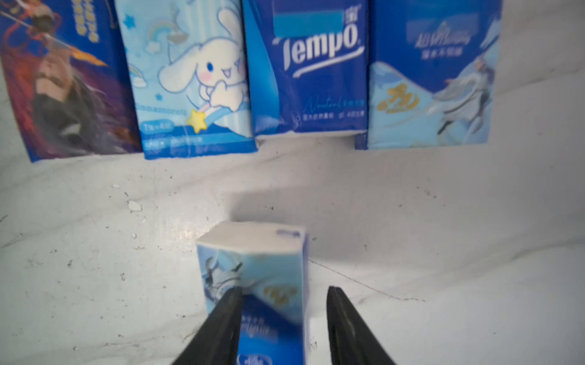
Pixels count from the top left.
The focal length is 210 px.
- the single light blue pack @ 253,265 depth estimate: 9 cm
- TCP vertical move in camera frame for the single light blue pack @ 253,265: up
